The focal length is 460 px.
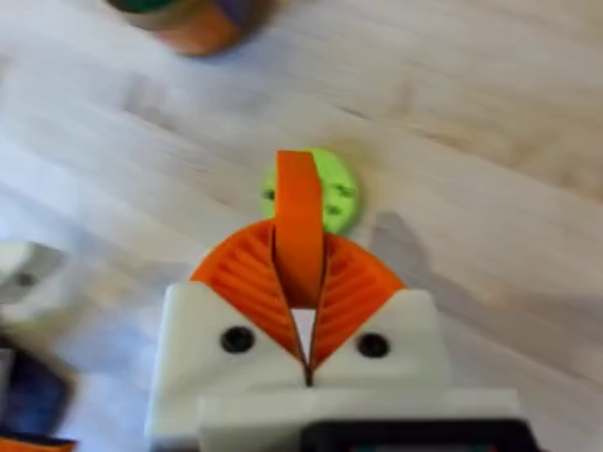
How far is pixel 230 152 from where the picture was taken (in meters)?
0.47

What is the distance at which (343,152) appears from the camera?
43.7cm

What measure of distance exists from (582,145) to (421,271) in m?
0.17

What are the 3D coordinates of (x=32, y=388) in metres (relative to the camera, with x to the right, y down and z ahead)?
(-0.287, 0.173, 0.490)

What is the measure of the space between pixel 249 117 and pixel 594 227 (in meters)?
0.33

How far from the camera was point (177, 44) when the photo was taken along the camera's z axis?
450 mm

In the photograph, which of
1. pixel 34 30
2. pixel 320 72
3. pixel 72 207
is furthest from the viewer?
pixel 34 30

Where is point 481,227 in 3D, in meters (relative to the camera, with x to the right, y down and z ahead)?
(0.153, 0.002, 0.391)

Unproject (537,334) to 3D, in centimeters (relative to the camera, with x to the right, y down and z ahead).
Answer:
(18.7, 8.6, 36.6)

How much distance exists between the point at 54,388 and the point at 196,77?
1.187ft

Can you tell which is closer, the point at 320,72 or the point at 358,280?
the point at 358,280

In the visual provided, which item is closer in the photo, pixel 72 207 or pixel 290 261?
pixel 290 261

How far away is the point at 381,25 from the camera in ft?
1.46

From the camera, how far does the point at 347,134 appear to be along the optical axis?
438mm

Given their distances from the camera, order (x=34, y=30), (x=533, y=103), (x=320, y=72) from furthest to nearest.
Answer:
(x=34, y=30) > (x=320, y=72) > (x=533, y=103)

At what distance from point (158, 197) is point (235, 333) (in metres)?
0.37

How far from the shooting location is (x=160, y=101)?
1.649ft

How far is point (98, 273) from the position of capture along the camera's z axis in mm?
495

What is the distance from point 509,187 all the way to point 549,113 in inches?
2.87

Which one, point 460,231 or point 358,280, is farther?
point 460,231

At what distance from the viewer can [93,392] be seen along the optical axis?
0.48 metres

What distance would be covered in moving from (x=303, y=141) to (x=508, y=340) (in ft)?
0.83

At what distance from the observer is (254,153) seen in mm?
462
